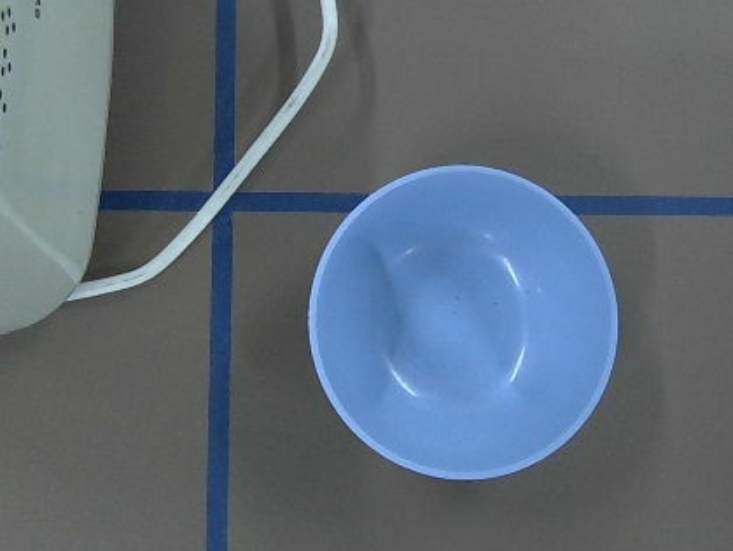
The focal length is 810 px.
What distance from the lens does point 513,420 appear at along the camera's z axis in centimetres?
38.6

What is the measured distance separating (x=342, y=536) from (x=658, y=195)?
23.8 cm

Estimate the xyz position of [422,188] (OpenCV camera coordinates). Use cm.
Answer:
(2.6, -4.0, 36.9)

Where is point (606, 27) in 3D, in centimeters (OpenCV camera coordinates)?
(12.7, -13.2, 42.4)

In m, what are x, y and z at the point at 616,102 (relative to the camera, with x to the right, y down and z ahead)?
(0.132, -0.091, 0.422)

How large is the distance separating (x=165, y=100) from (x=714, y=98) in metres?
0.287

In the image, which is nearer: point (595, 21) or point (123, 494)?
point (123, 494)

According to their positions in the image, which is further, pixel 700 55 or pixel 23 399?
pixel 700 55

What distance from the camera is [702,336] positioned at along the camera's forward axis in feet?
1.368

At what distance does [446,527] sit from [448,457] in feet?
0.179

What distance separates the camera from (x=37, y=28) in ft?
1.016

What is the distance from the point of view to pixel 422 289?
0.408 m

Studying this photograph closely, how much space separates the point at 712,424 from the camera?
414mm

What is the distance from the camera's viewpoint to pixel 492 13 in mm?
422

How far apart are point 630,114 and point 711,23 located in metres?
0.068

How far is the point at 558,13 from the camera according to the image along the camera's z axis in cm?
42.3

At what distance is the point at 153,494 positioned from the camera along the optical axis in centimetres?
39.8

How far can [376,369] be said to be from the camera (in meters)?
0.398

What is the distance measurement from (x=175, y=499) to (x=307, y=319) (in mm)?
107

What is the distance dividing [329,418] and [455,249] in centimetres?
10.5
